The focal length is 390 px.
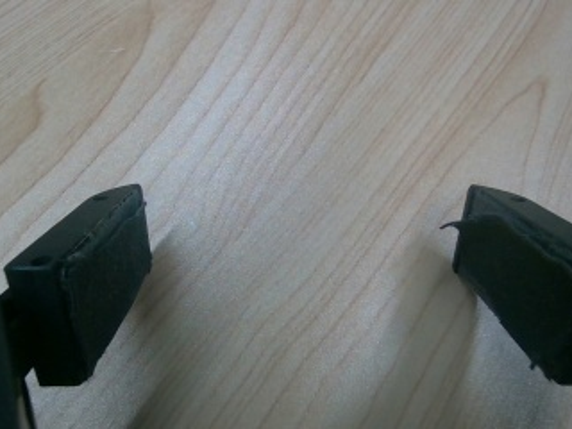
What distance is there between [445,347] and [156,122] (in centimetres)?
11.4

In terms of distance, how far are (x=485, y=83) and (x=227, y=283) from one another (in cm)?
11.5

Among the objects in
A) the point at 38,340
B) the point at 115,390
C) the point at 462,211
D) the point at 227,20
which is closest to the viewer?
the point at 38,340

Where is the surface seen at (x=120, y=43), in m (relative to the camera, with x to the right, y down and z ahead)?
(-0.059, -0.061, 0.137)

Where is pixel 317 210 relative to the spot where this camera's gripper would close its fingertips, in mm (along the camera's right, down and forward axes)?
(3, -3, 7)

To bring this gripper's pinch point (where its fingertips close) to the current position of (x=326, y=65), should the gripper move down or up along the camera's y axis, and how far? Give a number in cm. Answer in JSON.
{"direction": "up", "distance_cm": 5.6}

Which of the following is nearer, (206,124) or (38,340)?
(38,340)

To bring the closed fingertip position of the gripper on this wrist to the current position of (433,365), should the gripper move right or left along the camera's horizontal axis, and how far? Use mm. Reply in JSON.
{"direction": "right", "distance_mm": 33}

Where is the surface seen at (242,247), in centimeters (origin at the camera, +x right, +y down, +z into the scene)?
(-1.3, 1.0, 11.4)

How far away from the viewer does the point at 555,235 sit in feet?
0.236

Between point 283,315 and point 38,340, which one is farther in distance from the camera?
point 283,315

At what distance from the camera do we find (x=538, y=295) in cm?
7.2

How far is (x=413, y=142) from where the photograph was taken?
128mm

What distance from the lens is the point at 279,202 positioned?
4.68 inches

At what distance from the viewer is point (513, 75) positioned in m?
0.143

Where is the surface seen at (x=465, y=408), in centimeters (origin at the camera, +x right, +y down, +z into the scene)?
(4.7, 5.1, 10.2)

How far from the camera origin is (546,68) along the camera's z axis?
14.5 cm

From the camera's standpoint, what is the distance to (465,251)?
0.331ft

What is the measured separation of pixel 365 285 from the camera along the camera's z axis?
0.112 meters

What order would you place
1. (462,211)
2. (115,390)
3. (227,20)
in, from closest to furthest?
(115,390)
(462,211)
(227,20)

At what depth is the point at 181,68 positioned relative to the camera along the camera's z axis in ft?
0.446

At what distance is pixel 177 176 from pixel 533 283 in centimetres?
9.8

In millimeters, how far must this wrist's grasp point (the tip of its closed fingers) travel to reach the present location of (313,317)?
27

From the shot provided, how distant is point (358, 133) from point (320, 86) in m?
0.023

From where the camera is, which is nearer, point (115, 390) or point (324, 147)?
point (115, 390)

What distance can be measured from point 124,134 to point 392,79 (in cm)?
9.5

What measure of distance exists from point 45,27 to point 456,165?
152mm
